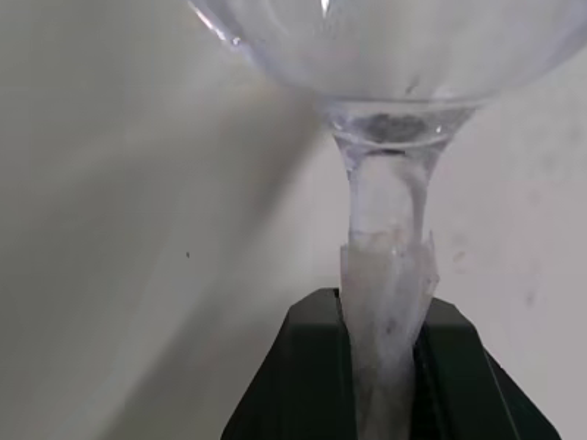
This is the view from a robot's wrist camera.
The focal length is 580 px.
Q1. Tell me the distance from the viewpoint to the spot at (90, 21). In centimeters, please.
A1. 9.3 cm

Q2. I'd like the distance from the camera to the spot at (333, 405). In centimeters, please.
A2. 6.4 cm

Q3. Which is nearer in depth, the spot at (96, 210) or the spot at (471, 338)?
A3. the spot at (471, 338)

